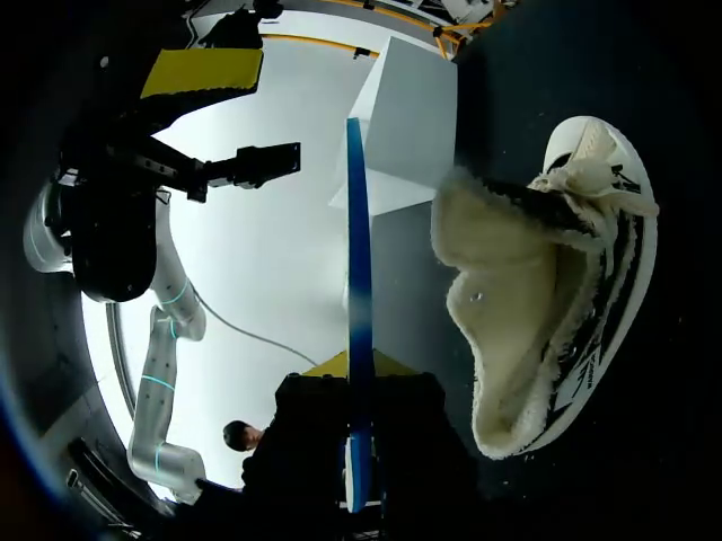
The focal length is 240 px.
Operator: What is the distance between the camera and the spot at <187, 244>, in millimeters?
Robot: 1297 millimeters.
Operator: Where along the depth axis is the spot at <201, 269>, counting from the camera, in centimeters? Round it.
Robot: 134 centimeters.
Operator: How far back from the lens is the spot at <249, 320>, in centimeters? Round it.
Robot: 144 centimeters.
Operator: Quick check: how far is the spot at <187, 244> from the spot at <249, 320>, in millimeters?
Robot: 689 millimeters.
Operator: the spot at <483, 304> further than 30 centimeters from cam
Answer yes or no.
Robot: No.
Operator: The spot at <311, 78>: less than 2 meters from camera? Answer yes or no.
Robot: Yes.
